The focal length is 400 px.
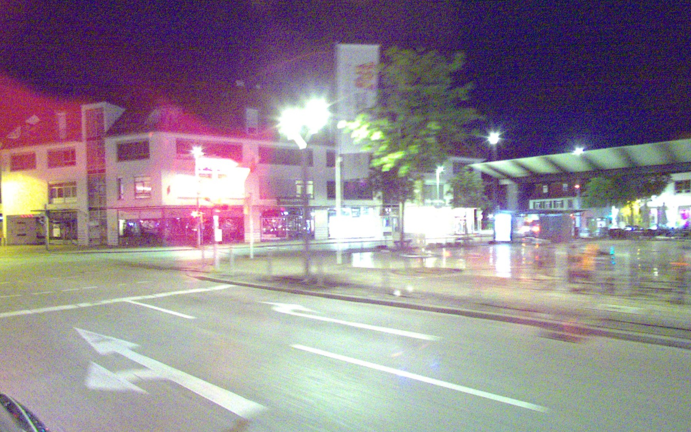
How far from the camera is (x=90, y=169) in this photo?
4037 cm

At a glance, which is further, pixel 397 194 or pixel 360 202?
pixel 360 202

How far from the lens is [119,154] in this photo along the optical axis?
1526 inches

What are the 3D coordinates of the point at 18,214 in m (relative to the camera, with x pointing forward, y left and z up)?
(43.21, 34.54, 0.16)

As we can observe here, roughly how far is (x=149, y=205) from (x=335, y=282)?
3181 cm

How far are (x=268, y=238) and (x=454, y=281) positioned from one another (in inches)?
1431

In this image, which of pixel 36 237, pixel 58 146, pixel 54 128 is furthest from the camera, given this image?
pixel 36 237

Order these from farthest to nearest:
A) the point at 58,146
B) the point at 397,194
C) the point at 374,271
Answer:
the point at 58,146
the point at 397,194
the point at 374,271

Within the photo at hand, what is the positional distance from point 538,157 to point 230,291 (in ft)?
25.6

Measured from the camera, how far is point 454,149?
472 inches

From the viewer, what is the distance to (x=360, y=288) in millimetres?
9504

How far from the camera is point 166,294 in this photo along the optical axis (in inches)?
403

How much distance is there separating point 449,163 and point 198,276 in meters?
9.32

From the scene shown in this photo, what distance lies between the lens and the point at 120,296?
9.93 metres

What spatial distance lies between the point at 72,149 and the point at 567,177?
45.5m

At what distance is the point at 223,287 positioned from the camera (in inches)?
443

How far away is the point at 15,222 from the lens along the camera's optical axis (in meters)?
44.8

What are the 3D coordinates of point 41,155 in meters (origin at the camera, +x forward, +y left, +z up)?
(42.04, 31.12, 6.03)

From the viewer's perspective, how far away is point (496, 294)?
8032mm

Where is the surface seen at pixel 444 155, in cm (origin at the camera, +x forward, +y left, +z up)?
(1081, -265, 158)

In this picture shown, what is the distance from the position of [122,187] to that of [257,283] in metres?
32.9

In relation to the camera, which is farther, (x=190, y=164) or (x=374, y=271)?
(x=190, y=164)

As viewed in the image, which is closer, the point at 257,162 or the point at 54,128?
the point at 257,162
